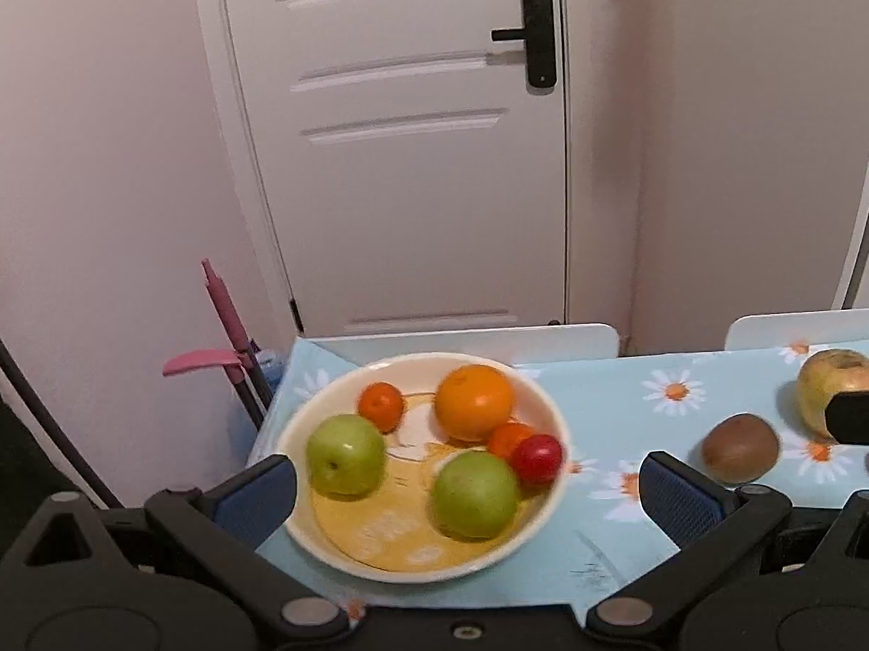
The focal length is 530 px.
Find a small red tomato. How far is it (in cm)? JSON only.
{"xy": [538, 457], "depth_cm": 30.5}
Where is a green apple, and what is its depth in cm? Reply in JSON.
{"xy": [344, 448], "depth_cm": 32.2}
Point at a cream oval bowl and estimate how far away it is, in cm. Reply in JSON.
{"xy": [415, 374], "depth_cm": 41.7}
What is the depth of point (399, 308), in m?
1.445
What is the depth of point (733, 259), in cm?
76.6
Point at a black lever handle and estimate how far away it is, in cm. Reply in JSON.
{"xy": [538, 33], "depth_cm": 99.6}
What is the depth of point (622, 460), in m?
0.357
